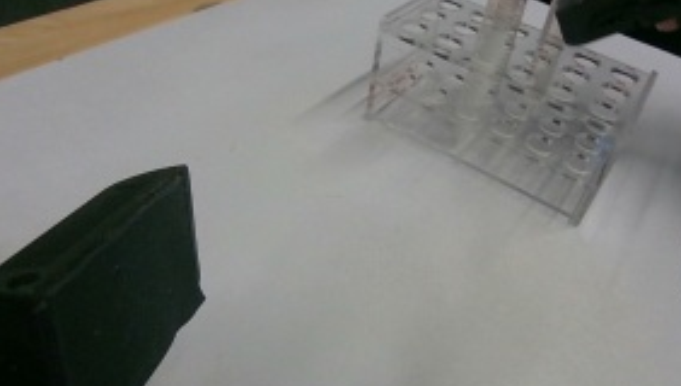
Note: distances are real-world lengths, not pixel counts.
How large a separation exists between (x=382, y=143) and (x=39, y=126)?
0.203 m

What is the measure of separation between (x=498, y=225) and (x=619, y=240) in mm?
73

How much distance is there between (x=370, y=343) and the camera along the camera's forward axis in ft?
0.783

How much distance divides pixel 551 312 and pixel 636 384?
0.048 meters

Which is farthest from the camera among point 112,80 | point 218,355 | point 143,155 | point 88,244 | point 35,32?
point 35,32

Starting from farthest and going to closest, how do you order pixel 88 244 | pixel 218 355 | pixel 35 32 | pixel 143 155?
pixel 35 32 → pixel 143 155 → pixel 218 355 → pixel 88 244

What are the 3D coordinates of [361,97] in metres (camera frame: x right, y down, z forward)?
(0.015, -0.068, 0.374)

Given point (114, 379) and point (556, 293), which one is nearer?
point (114, 379)

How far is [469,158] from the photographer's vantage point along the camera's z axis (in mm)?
333

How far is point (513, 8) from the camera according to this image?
0.867 ft

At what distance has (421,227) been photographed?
0.290 m

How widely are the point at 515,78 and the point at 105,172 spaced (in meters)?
0.233

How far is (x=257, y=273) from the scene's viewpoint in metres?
0.261

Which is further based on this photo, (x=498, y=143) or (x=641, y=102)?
(x=498, y=143)

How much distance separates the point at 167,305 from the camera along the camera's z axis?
0.087 metres

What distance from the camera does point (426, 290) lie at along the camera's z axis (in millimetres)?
261

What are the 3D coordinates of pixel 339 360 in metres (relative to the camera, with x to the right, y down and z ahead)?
(0.000, 0.072, 0.231)

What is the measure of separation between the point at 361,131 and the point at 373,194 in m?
0.058

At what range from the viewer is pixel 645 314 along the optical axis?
0.258 m

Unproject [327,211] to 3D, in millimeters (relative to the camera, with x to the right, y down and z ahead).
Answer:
(-7, 10, 294)

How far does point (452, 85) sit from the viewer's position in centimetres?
31.0

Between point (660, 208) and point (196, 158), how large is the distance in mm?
289

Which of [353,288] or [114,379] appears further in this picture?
[353,288]
